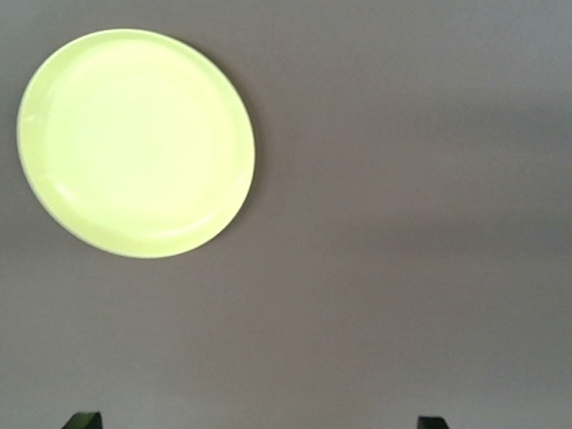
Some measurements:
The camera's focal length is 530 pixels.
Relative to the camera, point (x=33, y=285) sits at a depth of 490 mm.
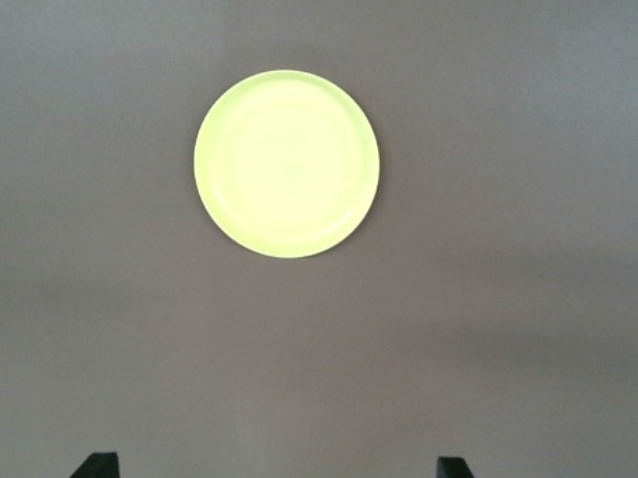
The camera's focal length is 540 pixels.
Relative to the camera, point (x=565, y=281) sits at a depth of 574 mm.
